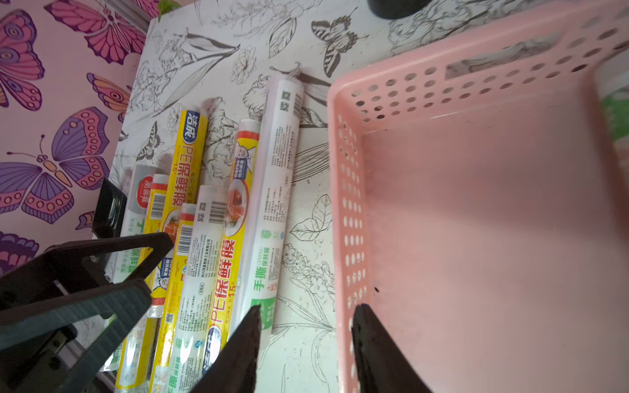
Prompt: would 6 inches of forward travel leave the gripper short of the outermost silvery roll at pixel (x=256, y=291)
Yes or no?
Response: no

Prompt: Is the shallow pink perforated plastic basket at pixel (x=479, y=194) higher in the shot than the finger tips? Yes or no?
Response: Yes.

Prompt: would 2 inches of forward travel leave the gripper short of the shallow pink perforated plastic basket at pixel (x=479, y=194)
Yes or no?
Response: yes

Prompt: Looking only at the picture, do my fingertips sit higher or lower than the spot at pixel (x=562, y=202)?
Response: In the picture, the fingertips appear lower than the spot at pixel (x=562, y=202).

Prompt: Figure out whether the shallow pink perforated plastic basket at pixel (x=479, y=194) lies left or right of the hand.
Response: Right for the shallow pink perforated plastic basket at pixel (x=479, y=194).

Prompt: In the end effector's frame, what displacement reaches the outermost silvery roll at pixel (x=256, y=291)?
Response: The hand-frame displacement from the fingertips to the outermost silvery roll at pixel (x=256, y=291) is 59 millimeters left, 110 millimeters down and 109 millimeters forward.

